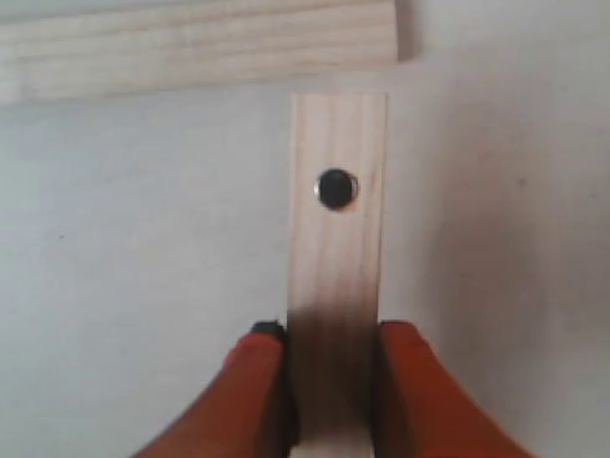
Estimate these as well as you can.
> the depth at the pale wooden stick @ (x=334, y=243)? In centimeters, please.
Around 10.4 centimeters.
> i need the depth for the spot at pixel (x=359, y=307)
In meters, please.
Around 0.105 meters.
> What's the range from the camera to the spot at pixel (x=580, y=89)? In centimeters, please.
Around 13.3 centimeters.
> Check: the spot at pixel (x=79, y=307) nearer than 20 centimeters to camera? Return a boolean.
True
